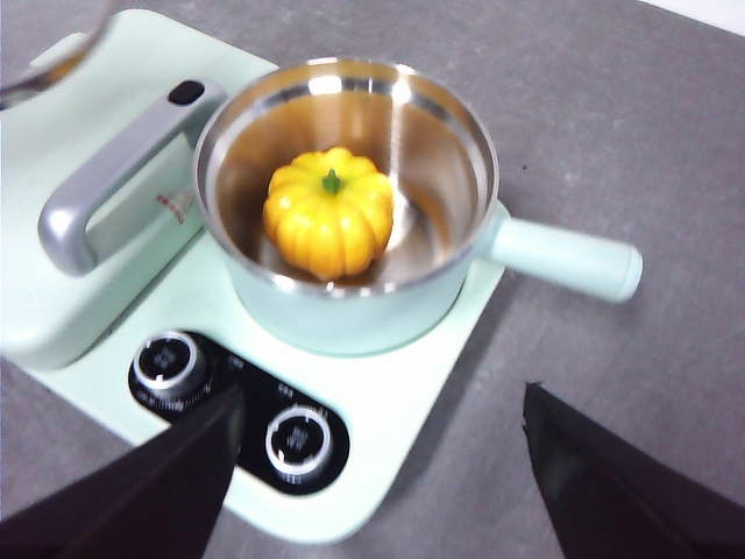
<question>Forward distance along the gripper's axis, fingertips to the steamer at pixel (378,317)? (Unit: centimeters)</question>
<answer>13.3 centimeters</answer>
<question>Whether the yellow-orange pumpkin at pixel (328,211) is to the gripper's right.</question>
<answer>No</answer>
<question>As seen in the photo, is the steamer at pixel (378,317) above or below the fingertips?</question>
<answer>Above</answer>
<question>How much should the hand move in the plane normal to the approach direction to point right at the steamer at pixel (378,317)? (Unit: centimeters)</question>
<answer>Left: 0.2 centimeters, then down: 4.1 centimeters</answer>
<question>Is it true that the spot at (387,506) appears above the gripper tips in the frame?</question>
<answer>No</answer>
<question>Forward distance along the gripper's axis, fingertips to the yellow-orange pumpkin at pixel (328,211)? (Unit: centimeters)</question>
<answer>18.2 centimeters</answer>
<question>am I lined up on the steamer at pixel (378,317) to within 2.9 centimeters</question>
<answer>No</answer>
